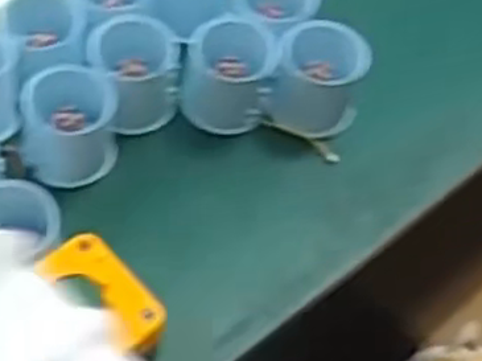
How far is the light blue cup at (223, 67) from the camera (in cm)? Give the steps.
Edge pixels: (230, 13), (230, 136)
Physical span ≈ 7.8 cm
Span in pixels = 136 − 13 = 123 px
Focal length ≈ 890 px
Depth = focal length × physical span / span in pixels = 890 × 7.8 / 123 = 56.4 cm
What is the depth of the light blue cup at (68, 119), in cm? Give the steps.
Edge pixels: (67, 64), (67, 189)
Physical span ≈ 7.5 cm
Span in pixels = 189 − 64 = 125 px
Depth = focal length × physical span / span in pixels = 890 × 7.5 / 125 = 53.4 cm
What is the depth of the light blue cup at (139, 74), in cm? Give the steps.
Edge pixels: (133, 13), (133, 136)
Physical span ≈ 7.8 cm
Span in pixels = 136 − 13 = 123 px
Depth = focal length × physical span / span in pixels = 890 × 7.8 / 123 = 56.4 cm
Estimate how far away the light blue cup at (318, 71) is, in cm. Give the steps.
Edge pixels: (334, 21), (303, 136)
Physical span ≈ 7.7 cm
Span in pixels = √((334 − 303)² + (136 − 21)²) = 119 px
Depth = focal length × physical span / span in pixels = 890 × 7.7 / 119 = 57.6 cm
